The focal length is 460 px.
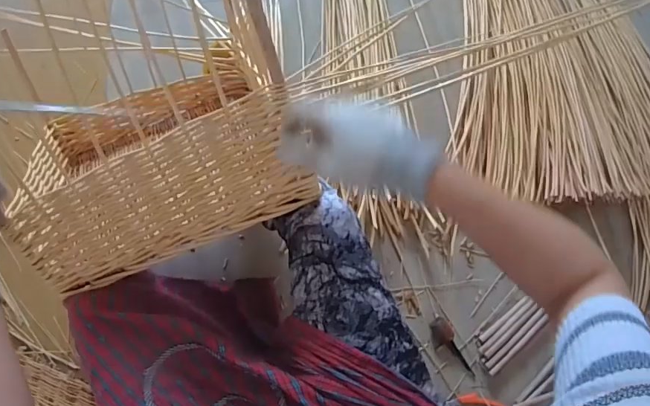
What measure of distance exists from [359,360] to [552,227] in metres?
0.299

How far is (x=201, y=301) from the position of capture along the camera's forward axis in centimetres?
91.3

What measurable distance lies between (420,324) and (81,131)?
0.801 m

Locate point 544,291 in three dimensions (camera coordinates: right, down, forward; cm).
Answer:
(20.9, 9.2, 39.9)

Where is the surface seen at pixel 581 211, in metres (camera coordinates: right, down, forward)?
(0.581, 0.041, 0.929)

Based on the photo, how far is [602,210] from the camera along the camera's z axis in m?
0.947

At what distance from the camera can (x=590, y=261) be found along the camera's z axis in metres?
0.360

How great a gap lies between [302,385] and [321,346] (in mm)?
59

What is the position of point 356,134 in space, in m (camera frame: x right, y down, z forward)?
(0.028, -0.060, 0.401)

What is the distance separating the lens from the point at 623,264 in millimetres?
960

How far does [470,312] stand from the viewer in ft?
3.118

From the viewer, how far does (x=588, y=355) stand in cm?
29.8

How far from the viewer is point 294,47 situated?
1063mm

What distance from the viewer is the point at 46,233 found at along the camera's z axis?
0.514 meters

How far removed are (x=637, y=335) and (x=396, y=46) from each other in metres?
0.945

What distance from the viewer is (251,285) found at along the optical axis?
0.949 metres
